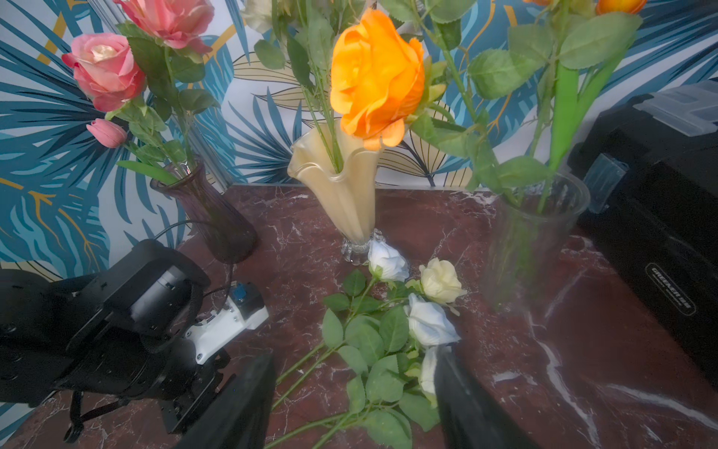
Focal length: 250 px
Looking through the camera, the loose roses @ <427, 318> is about 0.340 metres away.
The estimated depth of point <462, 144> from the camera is 0.185 metres.
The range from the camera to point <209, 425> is 0.062 metres.
